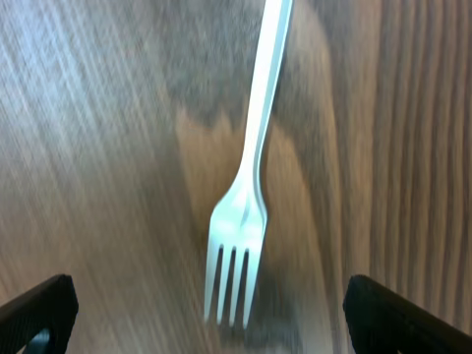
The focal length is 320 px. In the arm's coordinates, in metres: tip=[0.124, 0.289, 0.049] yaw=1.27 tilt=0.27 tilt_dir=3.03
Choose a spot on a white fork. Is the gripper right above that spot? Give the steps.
White fork: pixel (254, 177)
Spot straight below the gripper: (218, 223)
Gap right in the image ~ 0.017 m
Gap up in the image ~ 0.023 m
Image right, in the arm's axes = (cos(yaw), sin(yaw)) = (cos(1.27), sin(1.27)) = (0.296, 0.955)
Image up, in the arm's axes = (-sin(yaw), cos(yaw)) = (-0.955, 0.296)
Move = gap right * image right + gap up * image up = 0.017 * (0.296, 0.955) + 0.023 * (-0.955, 0.296) = (-0.017, 0.023) m
Target = tip + move = (0.124, 0.289) + (-0.017, 0.023) = (0.107, 0.312) m
Distance to move = sqrt((-0.017)**2 + 0.023**2) = 0.029 m
Lined up (within 0.02 m)? 0.029 >= 0.02, so no
